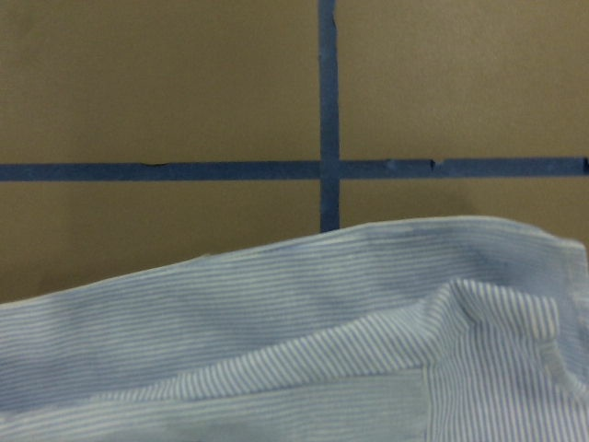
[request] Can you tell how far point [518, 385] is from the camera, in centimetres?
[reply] 18.3 cm.
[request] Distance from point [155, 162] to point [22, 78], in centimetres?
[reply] 9.4 cm.
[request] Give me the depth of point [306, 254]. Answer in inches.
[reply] 7.7 in.
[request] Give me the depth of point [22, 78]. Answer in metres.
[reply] 0.238 m.
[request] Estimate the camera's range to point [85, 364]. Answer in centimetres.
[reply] 20.3 cm.
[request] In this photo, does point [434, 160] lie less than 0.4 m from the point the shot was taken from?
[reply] Yes.
